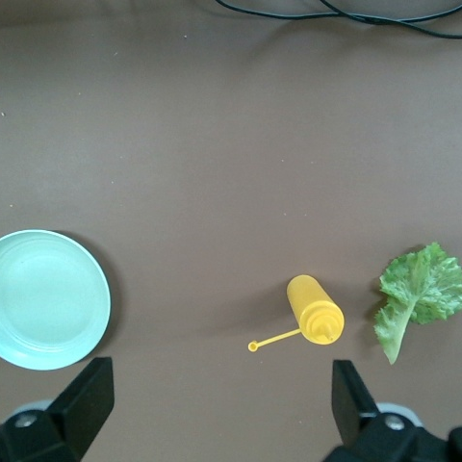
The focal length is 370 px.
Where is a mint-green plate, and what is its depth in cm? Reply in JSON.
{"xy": [38, 293], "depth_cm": 53.2}
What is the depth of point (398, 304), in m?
0.516
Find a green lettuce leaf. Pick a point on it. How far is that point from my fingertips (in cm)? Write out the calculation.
Where the fingertips would meet: pixel (226, 368), depth ≈ 16.4 cm
Green lettuce leaf: pixel (423, 283), depth ≈ 51.6 cm
Forward = object depth − fingertip depth = 51.6 − 16.4 = 35.2 cm
Right of the fingertips ≈ 25.1 cm
Down from the fingertips ≈ 1.1 cm
Distance = √(forward² + right² + down²) = √(35.2² + 25.1² + 1.1²) = 43.2 cm
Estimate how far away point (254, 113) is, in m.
0.515
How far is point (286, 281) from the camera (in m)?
0.535
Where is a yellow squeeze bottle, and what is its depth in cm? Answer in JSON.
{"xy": [320, 318], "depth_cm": 38.8}
